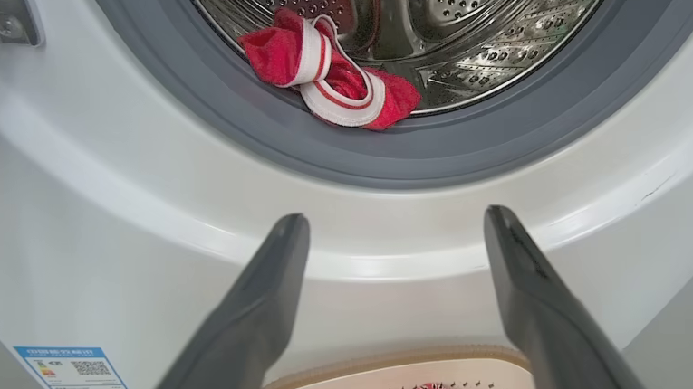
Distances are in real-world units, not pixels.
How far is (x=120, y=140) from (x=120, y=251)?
79 mm

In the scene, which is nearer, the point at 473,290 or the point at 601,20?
the point at 601,20

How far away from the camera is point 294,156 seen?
27.2 cm

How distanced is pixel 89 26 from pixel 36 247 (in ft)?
0.494

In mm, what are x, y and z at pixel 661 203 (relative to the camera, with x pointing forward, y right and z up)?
(292, 224, -8)

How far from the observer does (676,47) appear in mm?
223

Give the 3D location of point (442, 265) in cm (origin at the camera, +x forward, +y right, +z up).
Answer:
(34.0, 7.3, -5.4)

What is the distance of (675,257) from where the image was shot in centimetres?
34.6

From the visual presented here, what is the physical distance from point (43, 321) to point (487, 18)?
1.718 ft

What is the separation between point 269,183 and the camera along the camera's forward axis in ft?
0.935

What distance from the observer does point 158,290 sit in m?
0.328

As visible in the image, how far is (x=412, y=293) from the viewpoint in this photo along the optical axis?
353 millimetres

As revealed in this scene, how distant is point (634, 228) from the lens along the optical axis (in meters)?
0.311

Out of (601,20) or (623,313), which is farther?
(623,313)

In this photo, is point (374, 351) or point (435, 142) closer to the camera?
point (435, 142)

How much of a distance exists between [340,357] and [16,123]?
0.988 ft

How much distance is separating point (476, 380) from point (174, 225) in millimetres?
294

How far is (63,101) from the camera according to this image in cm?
23.4

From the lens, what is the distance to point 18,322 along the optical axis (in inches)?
13.69

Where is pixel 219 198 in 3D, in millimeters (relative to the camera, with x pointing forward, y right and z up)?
(290, -78, -2)

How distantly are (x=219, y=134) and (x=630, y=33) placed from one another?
0.802 feet
